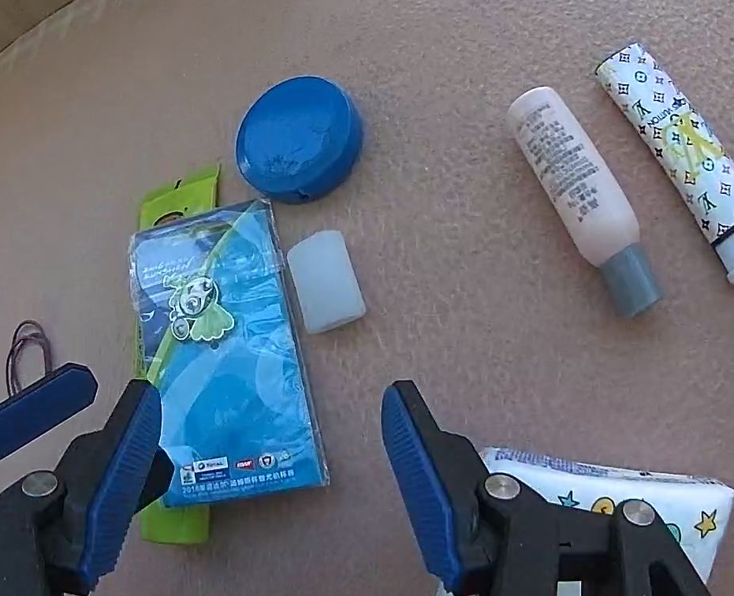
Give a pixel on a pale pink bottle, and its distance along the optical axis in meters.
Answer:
[579,195], 0.126 meters

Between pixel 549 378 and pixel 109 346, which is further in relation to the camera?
pixel 109 346

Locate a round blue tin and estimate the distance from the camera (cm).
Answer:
[299, 138], 17.0 cm

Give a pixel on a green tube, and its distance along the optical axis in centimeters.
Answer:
[180, 199], 19.8 centimeters

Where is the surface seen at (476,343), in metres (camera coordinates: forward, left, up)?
(0.149, -0.034, -0.014)

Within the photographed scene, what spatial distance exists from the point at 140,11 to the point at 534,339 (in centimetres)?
29.9

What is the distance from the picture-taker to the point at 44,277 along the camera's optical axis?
236 mm

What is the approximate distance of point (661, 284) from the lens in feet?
0.426

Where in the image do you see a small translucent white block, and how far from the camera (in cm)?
(324, 280), 16.0 cm

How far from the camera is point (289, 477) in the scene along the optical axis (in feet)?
0.489

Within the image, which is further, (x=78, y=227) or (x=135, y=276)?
(x=78, y=227)

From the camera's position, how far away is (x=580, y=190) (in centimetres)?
12.6

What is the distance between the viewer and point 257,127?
0.178 meters

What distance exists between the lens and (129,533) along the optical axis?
7.21 inches

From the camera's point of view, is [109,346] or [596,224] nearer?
[596,224]

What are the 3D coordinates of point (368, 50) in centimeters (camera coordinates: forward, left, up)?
(18.1, -0.4, 10.0)

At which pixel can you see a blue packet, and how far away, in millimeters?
(228, 349), 163 millimeters

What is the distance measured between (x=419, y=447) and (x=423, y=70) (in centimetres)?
13.8

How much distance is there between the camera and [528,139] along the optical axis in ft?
0.447

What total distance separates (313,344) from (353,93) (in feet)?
0.321

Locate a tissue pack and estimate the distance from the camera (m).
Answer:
(660, 492), 0.099 m

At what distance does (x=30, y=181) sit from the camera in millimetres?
263

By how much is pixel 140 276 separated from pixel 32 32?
35.6cm
